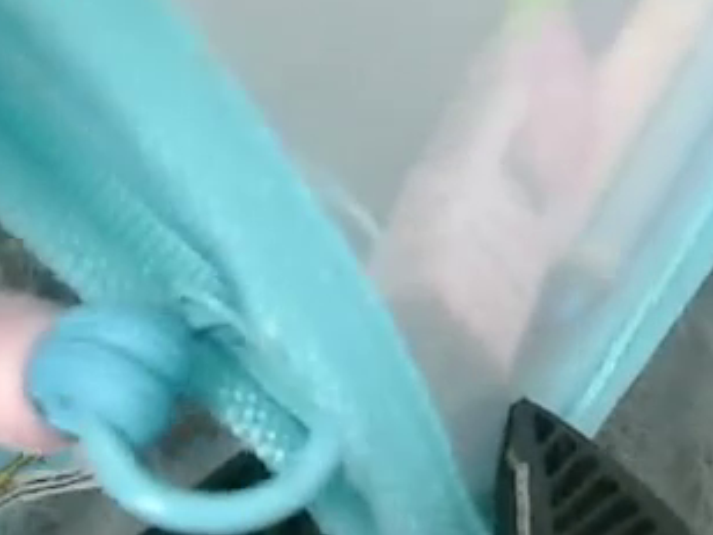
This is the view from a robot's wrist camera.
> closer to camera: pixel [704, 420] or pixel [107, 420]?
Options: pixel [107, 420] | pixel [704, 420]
pixel [107, 420]
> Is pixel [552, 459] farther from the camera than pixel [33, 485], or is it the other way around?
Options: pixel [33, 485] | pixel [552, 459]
pixel [33, 485]
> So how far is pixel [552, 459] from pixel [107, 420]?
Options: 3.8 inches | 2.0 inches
2.0 inches
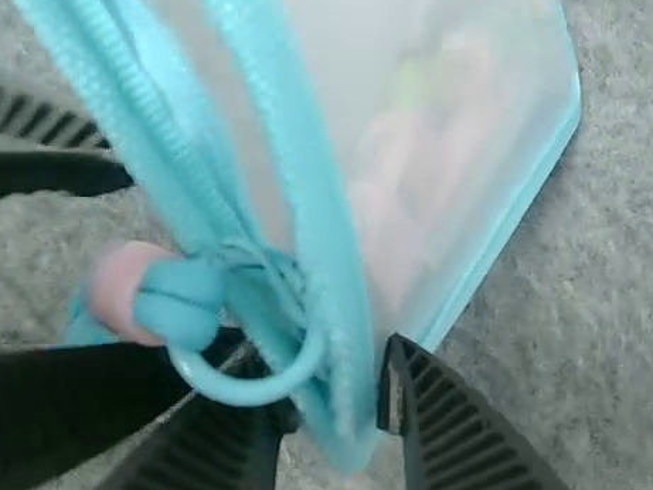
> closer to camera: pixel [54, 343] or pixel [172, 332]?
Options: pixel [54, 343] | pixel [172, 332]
pixel [172, 332]
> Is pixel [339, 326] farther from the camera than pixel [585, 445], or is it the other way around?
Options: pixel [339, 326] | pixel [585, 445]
pixel [585, 445]
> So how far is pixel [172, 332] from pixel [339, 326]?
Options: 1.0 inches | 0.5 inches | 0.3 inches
1.0 inches
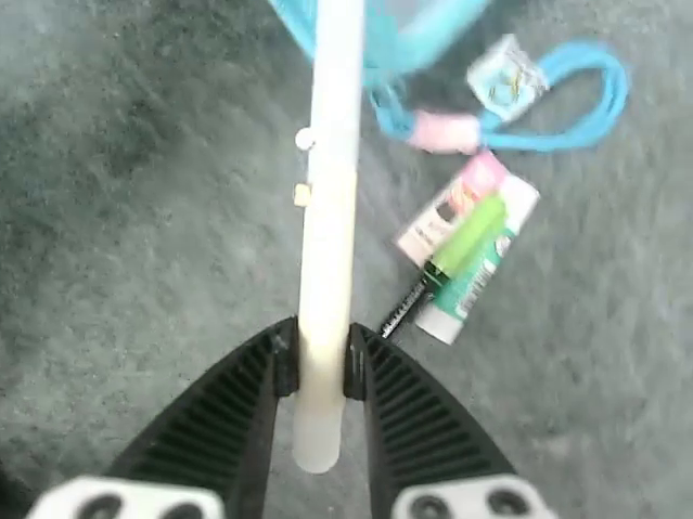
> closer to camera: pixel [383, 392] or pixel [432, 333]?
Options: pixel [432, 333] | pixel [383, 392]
pixel [383, 392]
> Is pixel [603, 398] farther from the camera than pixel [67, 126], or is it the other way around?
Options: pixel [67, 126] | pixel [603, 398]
pixel [603, 398]
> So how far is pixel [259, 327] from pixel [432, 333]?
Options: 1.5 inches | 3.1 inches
3.1 inches
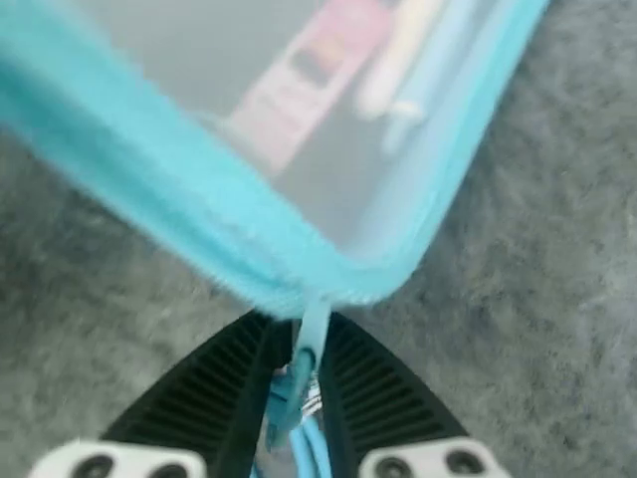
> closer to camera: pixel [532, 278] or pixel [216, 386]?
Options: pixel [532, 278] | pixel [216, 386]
pixel [216, 386]
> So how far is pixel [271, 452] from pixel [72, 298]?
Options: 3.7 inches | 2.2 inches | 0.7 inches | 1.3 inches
3.7 inches
